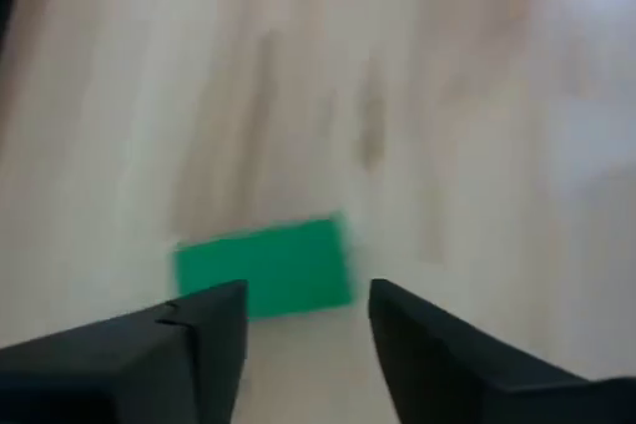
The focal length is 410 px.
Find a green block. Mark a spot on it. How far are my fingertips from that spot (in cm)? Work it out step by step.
Where the fingertips would meet: pixel (311, 299), depth ≈ 11.0 cm
Green block: pixel (287, 257), depth ≈ 13.7 cm
Forward = object depth − fingertip depth = 13.7 − 11.0 = 2.7 cm
Right of the fingertips ≈ -0.5 cm
Down from the fingertips ≈ -0.9 cm
Straight-line distance = √(forward² + right² + down²) = √(2.7² + (-0.5)² + (-0.9)²) = 2.9 cm
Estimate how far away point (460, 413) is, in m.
0.063
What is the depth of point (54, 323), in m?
0.135
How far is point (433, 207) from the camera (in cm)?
16.4
